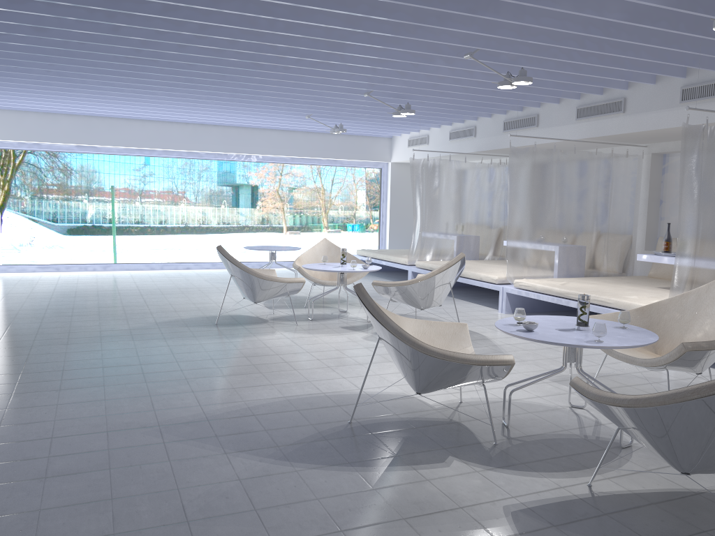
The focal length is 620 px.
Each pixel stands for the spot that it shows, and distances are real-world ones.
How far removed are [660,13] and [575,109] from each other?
9.77ft

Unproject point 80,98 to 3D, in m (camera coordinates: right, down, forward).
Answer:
(-3.70, -2.27, 8.28)

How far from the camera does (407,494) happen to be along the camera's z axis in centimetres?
251

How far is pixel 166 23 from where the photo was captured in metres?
4.70

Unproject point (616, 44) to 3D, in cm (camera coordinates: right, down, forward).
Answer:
(213, -184, 509)

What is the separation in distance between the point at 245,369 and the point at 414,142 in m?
7.35

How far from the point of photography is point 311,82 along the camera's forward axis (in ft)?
21.8

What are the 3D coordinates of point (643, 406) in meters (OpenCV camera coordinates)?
(1.00, 0.49, 2.17)

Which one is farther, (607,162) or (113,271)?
(113,271)

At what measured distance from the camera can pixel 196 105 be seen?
8.54 meters

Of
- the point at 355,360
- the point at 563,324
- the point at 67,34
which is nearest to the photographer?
the point at 563,324

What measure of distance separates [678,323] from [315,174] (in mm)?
9792

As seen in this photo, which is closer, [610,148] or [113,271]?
[610,148]

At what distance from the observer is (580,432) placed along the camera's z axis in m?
3.27

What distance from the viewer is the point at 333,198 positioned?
13251 mm

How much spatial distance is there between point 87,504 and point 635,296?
15.7 ft

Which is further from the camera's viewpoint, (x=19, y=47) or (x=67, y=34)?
(x=19, y=47)

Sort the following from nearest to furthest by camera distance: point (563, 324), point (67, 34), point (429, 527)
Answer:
point (429, 527)
point (563, 324)
point (67, 34)

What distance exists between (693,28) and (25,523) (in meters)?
5.01

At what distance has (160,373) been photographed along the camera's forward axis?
4182 millimetres

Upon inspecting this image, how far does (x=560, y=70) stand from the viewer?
5.76 meters

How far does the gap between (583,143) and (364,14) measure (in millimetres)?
4422

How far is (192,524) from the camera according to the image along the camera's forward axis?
7.34 ft
